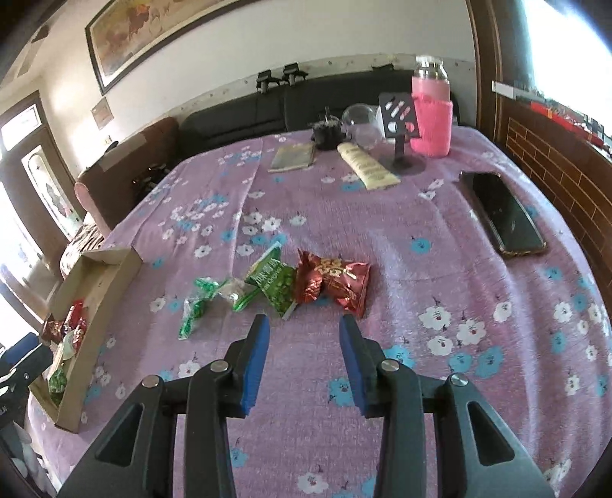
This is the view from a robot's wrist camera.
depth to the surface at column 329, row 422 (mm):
135
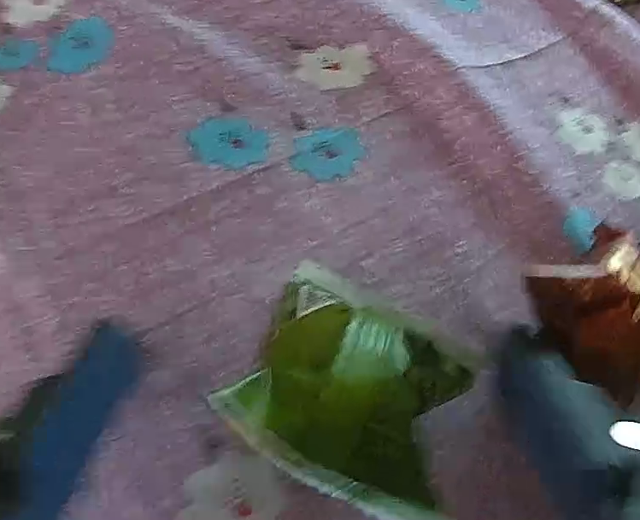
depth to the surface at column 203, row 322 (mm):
125
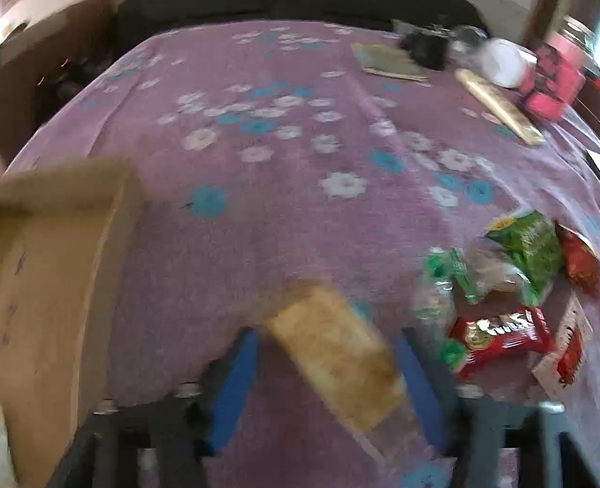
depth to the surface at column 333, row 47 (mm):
347
